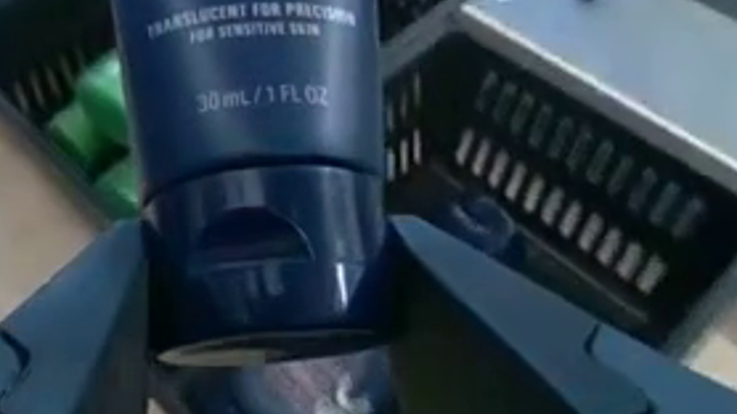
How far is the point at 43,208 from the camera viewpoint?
0.946 feet

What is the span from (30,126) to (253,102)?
18.0 cm

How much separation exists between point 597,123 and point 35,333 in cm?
22.5

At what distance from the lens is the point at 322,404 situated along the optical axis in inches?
9.70

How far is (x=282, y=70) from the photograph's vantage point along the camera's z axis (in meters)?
0.097

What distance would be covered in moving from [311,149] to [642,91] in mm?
1531

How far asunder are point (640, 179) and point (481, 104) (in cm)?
5.3

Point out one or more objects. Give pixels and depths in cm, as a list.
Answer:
- dark tube (237,46): 9.6 cm

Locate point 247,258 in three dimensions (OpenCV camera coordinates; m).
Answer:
(-0.013, 0.006, 0.094)

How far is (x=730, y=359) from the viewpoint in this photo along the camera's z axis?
28.6cm

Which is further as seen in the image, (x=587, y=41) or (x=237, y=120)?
(x=587, y=41)

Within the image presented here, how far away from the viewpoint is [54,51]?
0.295 meters

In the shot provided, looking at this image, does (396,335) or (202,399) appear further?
(202,399)

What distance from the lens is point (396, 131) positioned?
289mm

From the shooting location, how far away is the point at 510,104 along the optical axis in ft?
0.945

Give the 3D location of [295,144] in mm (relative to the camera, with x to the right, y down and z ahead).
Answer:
(-8, -7, 96)

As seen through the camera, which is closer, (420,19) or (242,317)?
(242,317)

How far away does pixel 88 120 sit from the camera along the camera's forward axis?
0.276m
